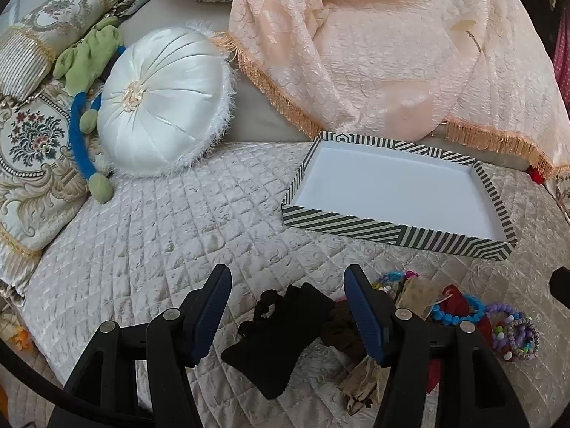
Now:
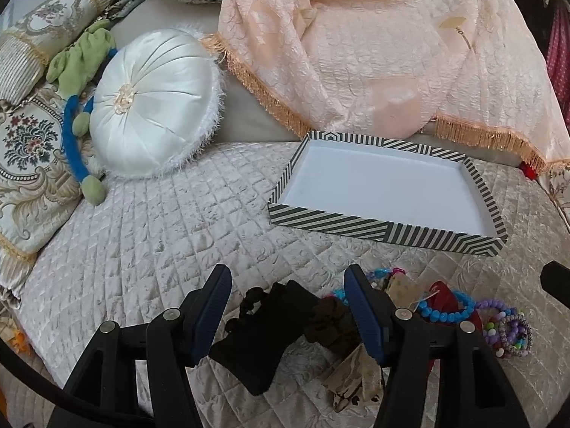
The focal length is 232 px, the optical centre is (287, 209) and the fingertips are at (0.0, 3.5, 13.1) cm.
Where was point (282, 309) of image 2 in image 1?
[297, 312]
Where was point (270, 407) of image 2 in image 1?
[283, 411]
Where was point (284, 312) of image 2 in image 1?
[299, 315]
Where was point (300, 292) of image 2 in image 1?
[315, 295]
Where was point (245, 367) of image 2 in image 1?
[258, 370]
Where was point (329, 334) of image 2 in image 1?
[345, 337]
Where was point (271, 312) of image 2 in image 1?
[286, 315]
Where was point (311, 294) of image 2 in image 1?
[325, 296]
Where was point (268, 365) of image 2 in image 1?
[282, 369]
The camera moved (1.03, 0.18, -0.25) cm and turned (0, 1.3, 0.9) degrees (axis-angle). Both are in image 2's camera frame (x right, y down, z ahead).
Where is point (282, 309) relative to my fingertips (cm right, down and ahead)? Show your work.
Same point in image 1: (297, 312)
Lens distortion: too large to triangulate
Estimated depth ≈ 18.4 cm
Right of the camera ≈ -0.5 cm
Down from the camera ≈ 8.5 cm
Offset = (right, down, depth) - fingertips = (-0.5, 8.5, 18.4) - (0.0, 3.5, 13.1) = (-0.5, 5.0, 5.3) cm
If I closed now, would that point be between the fingertips? no
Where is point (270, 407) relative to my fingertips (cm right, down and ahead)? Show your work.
Same point in image 1: (283, 411)
Lens distortion: too large to triangulate
Estimated depth ≈ 14.1 cm
Right of the camera ≈ -1.4 cm
Down from the camera ≈ 16.6 cm
Offset = (right, down, depth) - fingertips = (-1.4, 16.6, 14.1) - (0.0, 3.5, 13.1) = (-1.4, 13.1, 1.0) cm
If I closed now, would that point be between the fingertips? no
